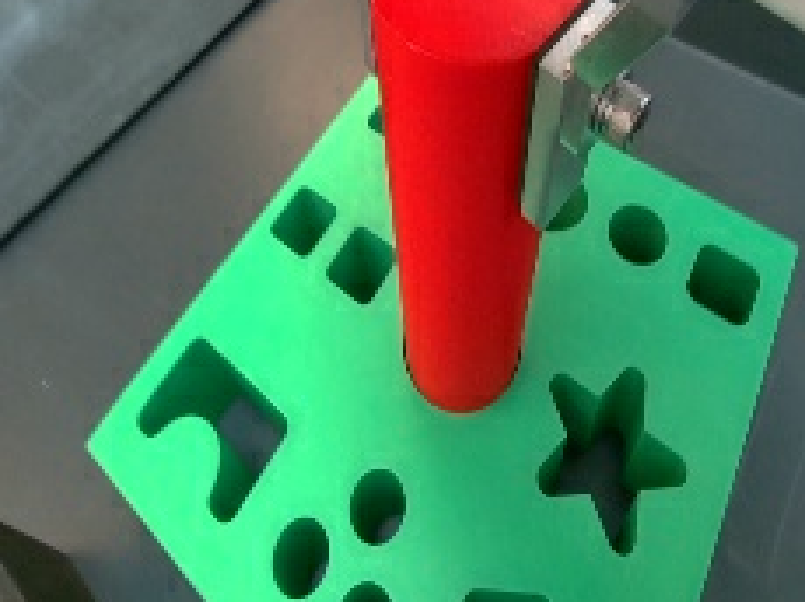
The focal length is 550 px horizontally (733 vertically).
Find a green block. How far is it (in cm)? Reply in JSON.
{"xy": [299, 407], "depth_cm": 23.2}
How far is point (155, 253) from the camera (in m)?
0.340
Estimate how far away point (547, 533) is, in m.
0.200
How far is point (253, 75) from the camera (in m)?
0.409
